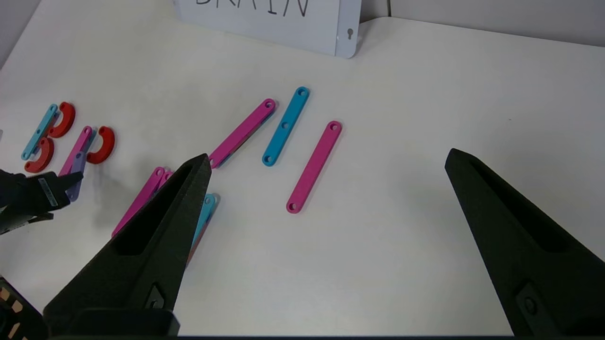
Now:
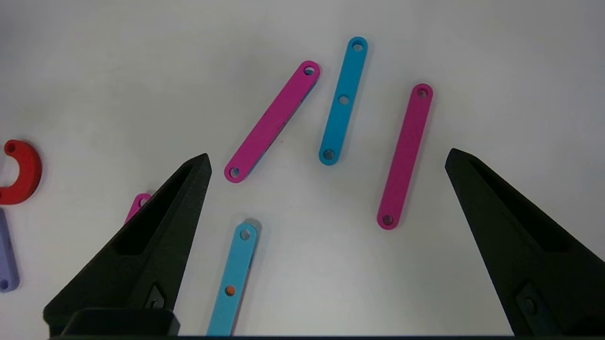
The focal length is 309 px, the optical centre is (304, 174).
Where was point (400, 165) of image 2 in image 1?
[308, 171]
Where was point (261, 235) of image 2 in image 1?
[218, 204]
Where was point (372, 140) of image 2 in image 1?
[298, 153]
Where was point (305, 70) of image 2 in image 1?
[266, 104]
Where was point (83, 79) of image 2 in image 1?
[148, 95]
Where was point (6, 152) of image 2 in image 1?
[99, 133]
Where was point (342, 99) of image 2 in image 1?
[285, 125]
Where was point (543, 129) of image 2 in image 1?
[409, 162]
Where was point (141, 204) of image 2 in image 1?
[158, 173]
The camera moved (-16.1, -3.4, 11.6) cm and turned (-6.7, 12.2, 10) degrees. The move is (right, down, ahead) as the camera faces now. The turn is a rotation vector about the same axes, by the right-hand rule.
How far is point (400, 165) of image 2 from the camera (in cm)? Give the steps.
In image 1: (308, 171)
Lens distortion: small
Corrected for the turn = (308, 171) rotated by (6.7, -12.2, -10) degrees = (238, 139)
Shift in x = 238 - 400 = -162 px
Pixels from centre = 238 - 304 = -66 px
Depth = (focal length * move right - pixels from centre * move ahead) / shift = (309 * (-16.1) - (-66) * 11.6) / (-162) = (-4974.9 - (-765.6)) / (-162) = -4209.3 / (-162) = 26.0 cm
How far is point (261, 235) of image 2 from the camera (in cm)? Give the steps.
In image 1: (218, 204)
Lens distortion: small
Corrected for the turn = (218, 204) rotated by (6.7, -12.2, -10) degrees = (147, 190)
Shift in x = 147 - 261 = -114 px
Pixels from centre = 147 - 304 = -157 px
Depth = (focal length * move right - pixels from centre * move ahead) / shift = (309 * (-16.1) - (-157) * 11.6) / (-114) = (-4974.9 - (-1821.2)) / (-114) = -3153.7 / (-114) = 27.7 cm
